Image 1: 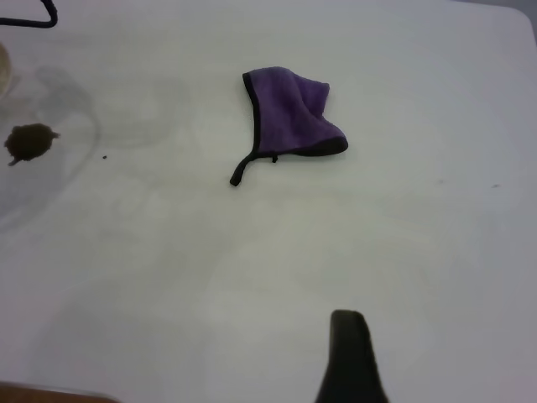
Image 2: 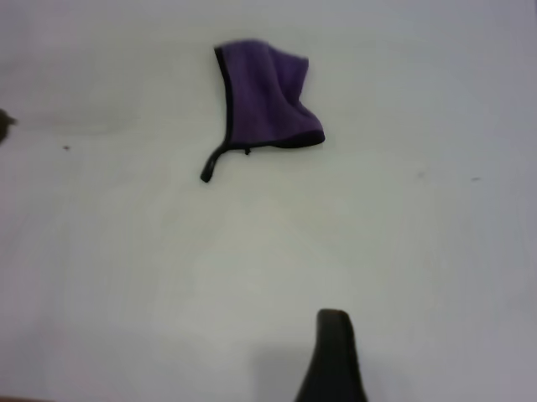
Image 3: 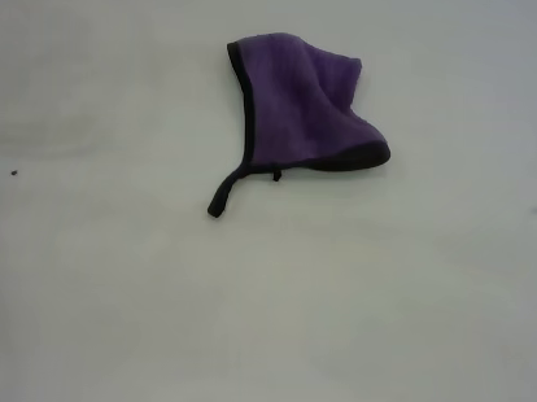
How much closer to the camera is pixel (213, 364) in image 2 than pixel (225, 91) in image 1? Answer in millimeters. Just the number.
143
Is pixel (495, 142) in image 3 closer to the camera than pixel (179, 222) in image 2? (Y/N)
N
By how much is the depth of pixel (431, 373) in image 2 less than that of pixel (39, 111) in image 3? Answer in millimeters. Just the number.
109
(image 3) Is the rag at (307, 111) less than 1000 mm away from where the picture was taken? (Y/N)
Y
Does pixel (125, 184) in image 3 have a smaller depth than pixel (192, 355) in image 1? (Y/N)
N
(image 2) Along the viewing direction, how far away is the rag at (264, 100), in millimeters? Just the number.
545
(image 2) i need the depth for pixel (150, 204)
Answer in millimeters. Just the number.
518
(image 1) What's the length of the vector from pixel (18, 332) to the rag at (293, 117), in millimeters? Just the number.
353
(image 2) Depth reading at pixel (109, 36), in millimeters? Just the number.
575
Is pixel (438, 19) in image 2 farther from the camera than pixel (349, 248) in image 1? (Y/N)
Y
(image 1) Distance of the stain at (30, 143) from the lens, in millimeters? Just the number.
571
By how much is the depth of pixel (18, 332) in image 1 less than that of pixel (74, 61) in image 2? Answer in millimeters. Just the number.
98
